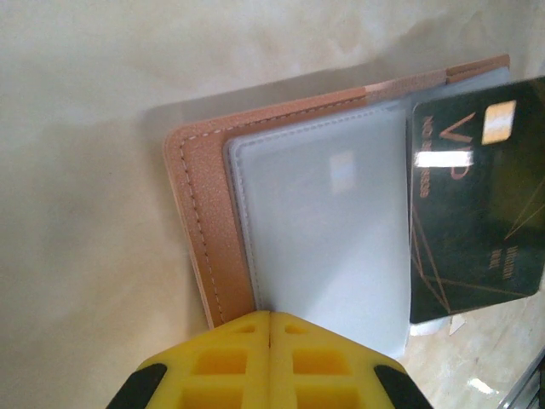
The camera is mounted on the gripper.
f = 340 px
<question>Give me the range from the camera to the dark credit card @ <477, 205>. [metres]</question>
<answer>Approximately 0.105m</answer>
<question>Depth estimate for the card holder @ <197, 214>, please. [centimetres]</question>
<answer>Approximately 7.6cm</answer>
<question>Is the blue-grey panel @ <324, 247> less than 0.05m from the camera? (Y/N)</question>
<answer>N</answer>
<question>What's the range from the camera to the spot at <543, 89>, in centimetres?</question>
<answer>Approximately 9.2cm</answer>
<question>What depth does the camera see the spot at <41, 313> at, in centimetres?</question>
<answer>Approximately 6.8cm</answer>
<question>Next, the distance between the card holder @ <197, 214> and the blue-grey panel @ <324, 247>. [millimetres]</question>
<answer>Approximately 37mm</answer>
